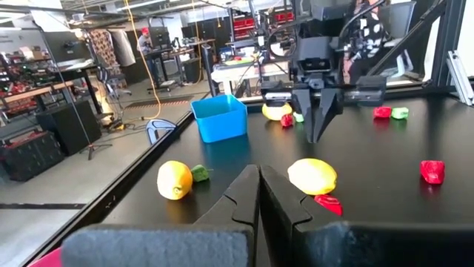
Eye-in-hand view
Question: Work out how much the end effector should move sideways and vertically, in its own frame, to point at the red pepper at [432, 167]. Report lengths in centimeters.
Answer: You'd move 24.9 centimeters right and 9.3 centimeters down.

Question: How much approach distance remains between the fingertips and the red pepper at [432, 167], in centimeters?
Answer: I'd say 19.0 centimeters.

